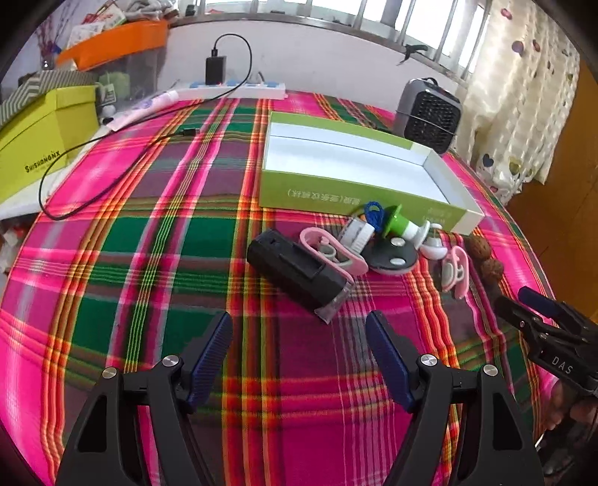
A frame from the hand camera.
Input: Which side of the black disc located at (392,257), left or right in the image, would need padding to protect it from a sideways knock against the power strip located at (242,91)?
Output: Left.
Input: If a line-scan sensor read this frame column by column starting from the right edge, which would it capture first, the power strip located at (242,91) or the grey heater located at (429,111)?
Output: The grey heater.
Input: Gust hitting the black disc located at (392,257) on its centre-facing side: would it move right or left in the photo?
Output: Right.
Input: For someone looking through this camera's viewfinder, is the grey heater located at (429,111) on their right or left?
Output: Right.
